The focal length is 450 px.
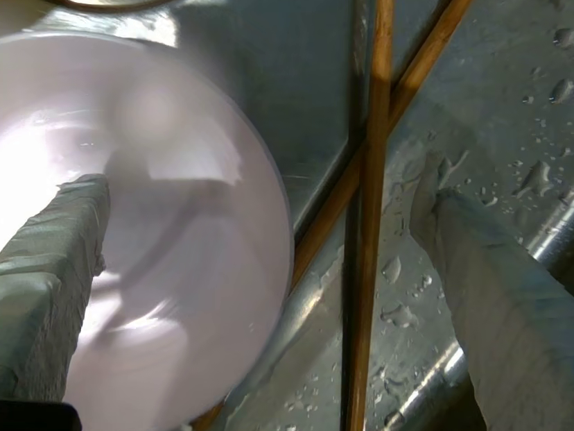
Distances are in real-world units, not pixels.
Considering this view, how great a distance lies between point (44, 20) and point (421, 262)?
0.548 feet

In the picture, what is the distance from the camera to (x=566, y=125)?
0.197 meters

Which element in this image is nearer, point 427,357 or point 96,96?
point 96,96

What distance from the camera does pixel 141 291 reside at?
0.532 ft

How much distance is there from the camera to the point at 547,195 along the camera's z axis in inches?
7.88

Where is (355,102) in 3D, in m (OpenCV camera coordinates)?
(0.025, -0.042, 0.170)

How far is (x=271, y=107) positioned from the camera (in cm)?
16.3

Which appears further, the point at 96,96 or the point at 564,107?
the point at 564,107

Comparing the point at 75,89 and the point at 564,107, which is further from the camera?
the point at 564,107

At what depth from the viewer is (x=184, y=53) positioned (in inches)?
5.95

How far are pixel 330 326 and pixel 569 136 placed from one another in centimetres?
12.4

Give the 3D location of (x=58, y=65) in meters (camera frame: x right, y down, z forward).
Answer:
(-0.071, -0.047, 0.132)

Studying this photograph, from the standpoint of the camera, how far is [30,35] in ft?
0.403

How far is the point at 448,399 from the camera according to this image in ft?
0.668

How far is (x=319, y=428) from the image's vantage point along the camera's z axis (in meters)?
0.196

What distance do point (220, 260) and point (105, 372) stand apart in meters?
0.057

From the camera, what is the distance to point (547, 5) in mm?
182

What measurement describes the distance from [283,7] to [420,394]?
0.559 feet

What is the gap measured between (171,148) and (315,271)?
2.89 inches

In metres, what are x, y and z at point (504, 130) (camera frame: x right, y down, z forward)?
(0.085, -0.034, 0.190)

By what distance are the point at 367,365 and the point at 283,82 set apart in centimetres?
11.9
